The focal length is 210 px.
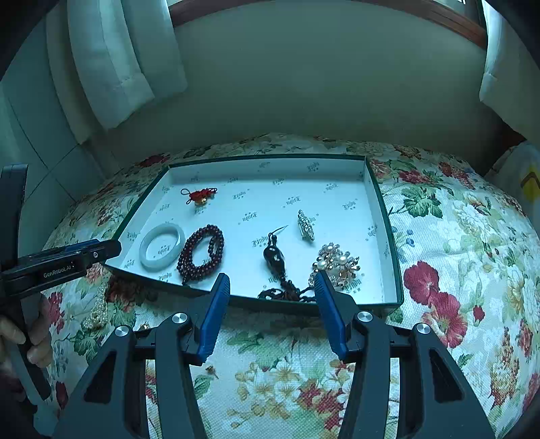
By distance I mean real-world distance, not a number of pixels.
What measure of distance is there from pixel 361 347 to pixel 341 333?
0.010 metres

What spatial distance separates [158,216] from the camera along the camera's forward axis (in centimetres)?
28.6

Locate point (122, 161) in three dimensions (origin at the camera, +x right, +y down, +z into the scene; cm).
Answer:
(-54.8, -23.6, 58.7)

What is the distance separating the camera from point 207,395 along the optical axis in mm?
125

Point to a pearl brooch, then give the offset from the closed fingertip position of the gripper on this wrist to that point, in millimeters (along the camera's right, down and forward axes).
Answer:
[337,261], offset (60, -3, 55)

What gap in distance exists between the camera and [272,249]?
202 mm

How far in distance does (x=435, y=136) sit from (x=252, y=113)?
49.5 centimetres

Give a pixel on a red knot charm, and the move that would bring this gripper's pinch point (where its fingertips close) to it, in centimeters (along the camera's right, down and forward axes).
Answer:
(199, 196), offset (-10.4, -8.0, 15.3)

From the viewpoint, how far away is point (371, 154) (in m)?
0.361

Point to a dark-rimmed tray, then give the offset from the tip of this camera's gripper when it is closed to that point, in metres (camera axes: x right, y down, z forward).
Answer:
(270, 157), offset (-0.004, -0.138, 0.163)

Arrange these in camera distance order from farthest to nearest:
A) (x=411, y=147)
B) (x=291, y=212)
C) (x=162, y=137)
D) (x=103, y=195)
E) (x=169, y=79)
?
1. (x=162, y=137)
2. (x=103, y=195)
3. (x=411, y=147)
4. (x=169, y=79)
5. (x=291, y=212)

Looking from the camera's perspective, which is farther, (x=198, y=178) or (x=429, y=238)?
(x=198, y=178)

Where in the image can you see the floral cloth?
[455, 270]

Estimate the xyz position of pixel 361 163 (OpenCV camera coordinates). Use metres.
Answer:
(0.127, -0.089, 0.267)

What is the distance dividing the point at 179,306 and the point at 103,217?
305 mm

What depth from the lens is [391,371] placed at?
0.387 feet

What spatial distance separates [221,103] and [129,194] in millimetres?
308

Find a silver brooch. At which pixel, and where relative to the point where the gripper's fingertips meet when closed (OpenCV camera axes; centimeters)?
[305, 226], offset (3.5, -3.7, 9.6)

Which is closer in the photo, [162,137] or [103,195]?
[103,195]

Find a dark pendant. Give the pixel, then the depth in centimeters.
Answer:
(275, 258), 19.7 centimeters

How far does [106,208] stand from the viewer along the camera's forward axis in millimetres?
342

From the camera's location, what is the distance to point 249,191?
0.957ft

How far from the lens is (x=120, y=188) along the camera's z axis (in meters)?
0.414
